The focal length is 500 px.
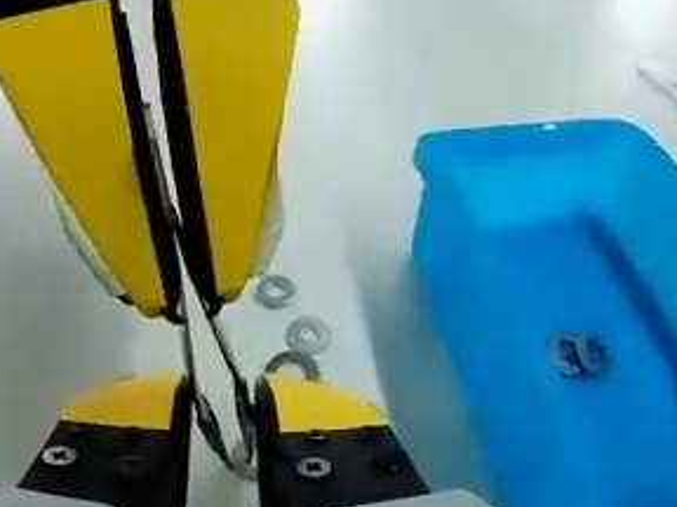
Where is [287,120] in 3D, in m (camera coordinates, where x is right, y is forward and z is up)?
(-0.028, 0.278, 0.076)

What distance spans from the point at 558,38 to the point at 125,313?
43.4 cm

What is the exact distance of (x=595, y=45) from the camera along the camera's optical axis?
40.8cm

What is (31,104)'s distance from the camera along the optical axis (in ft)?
0.182

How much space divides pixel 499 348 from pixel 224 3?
12.1 centimetres

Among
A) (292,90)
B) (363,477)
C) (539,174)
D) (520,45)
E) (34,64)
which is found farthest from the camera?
(520,45)

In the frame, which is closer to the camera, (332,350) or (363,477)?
(363,477)

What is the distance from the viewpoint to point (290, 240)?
21.4 centimetres

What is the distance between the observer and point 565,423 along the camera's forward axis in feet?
0.363

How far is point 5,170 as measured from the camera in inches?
8.93

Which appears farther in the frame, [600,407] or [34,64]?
[600,407]

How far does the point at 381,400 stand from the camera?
0.166 m

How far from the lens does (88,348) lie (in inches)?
6.47

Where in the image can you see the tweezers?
(200, 409)

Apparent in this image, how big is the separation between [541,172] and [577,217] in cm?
4.0

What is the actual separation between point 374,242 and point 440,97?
0.143 meters

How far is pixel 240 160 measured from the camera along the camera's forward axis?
6.5 cm

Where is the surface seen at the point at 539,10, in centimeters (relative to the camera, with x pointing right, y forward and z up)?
(23.2, 46.3, 24.5)
